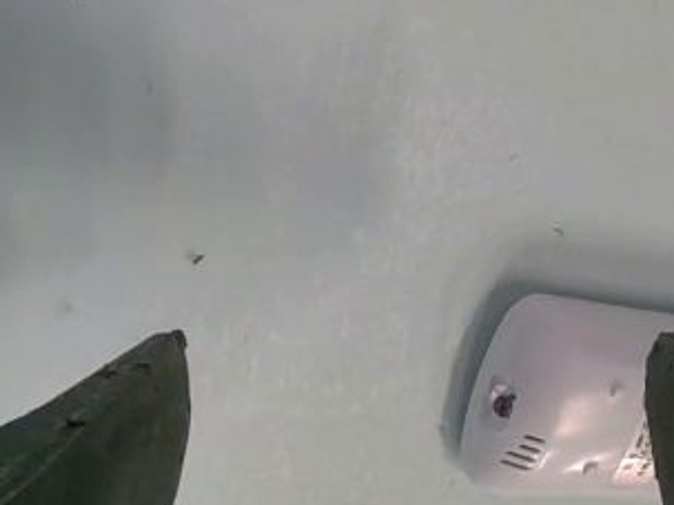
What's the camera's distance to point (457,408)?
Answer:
21 centimeters
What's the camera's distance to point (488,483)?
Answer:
20 centimeters
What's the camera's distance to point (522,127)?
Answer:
19 centimeters
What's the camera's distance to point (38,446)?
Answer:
10 centimeters
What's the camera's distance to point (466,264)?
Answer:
20 centimeters
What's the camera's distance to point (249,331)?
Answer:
19 centimeters
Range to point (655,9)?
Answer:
20 centimeters
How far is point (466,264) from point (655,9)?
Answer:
7 centimeters
